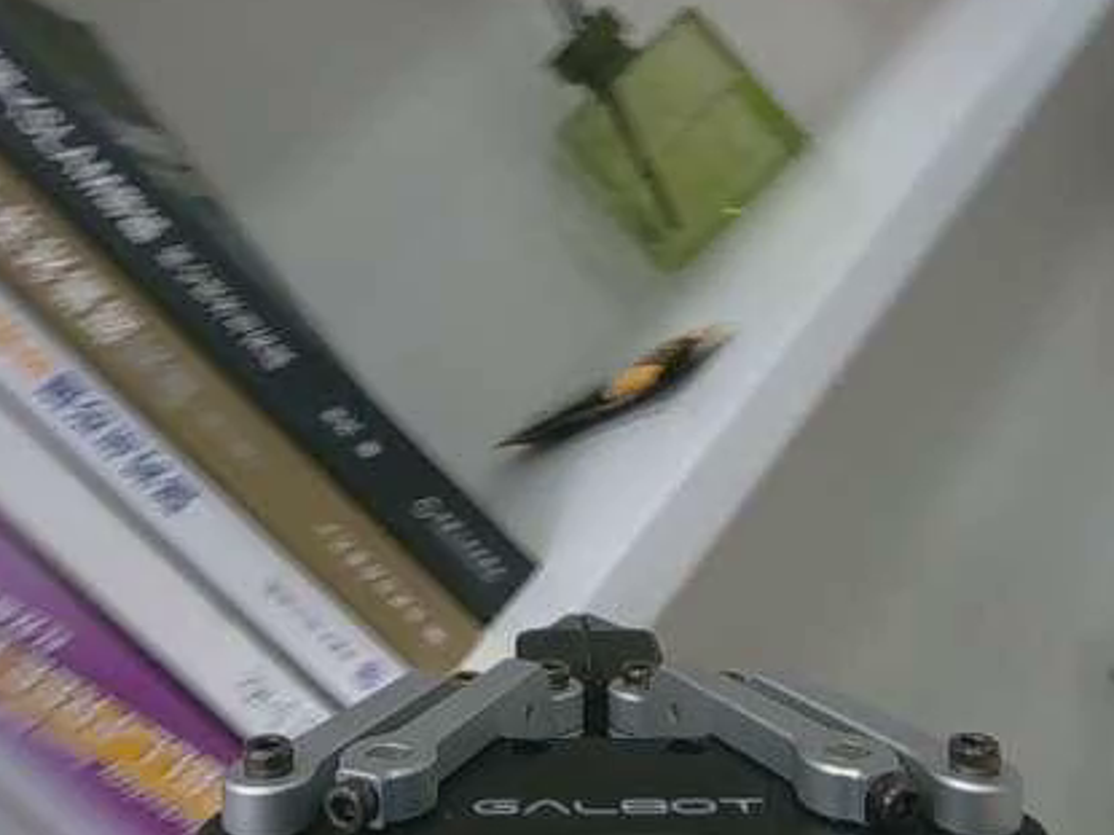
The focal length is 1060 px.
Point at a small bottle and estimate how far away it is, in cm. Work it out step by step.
Location: (677, 135)
Opposite edges: (587, 184), (735, 51)
Apparent size = sqrt((735 - 587)**2 + (184 - 51)**2) = 199 px
Real size ~ 9.6 cm
Depth = focal length * real size / apparent size = 1060 * 9.6 / 199 = 51.1 cm
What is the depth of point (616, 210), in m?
0.506
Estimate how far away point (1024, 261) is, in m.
0.660
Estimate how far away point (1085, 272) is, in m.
0.681
